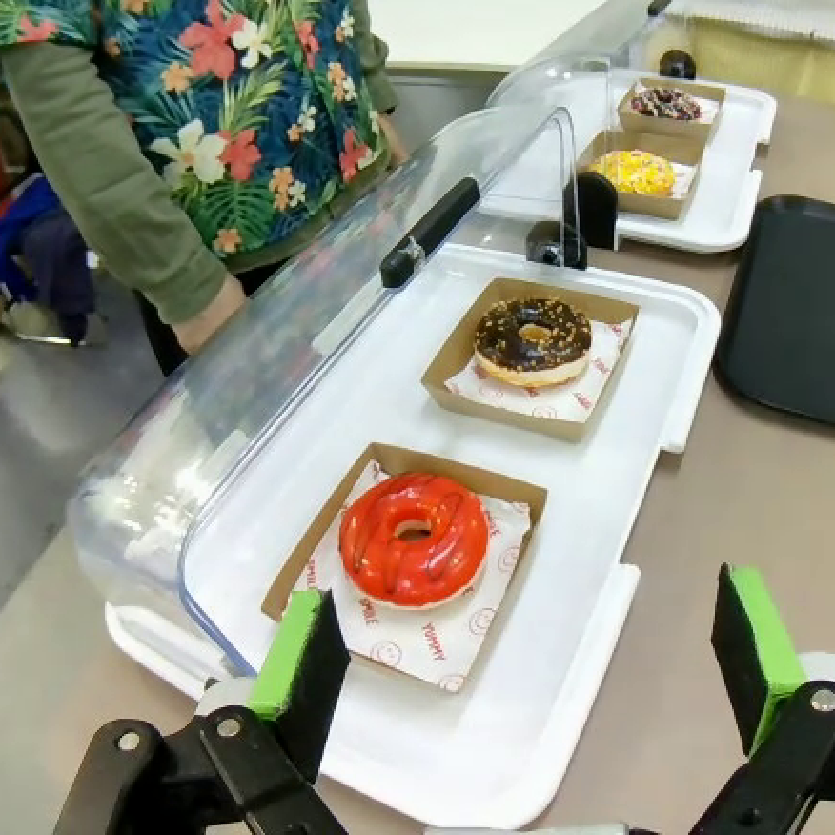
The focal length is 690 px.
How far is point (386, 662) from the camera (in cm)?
37.8
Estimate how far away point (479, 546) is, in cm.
41.4
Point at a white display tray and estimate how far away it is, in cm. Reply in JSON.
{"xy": [477, 757], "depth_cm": 34.3}
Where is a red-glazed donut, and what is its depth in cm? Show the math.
Pixel: (412, 534)
Edges: (340, 540), (487, 540)
Span in pixels = 487 − 340 = 147 px
Actual span ≈ 9.3 cm
Distance from the camera = focal length × actual span / span in pixels = 690 × 9.3 / 147 = 43.7 cm
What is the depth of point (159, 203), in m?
0.57
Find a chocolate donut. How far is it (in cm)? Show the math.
Pixel: (532, 340)
Edges: (475, 343), (590, 343)
Span in pixels = 590 − 475 = 115 px
Actual span ≈ 9.1 cm
Distance from the camera = focal length × actual span / span in pixels = 690 × 9.1 / 115 = 54.6 cm
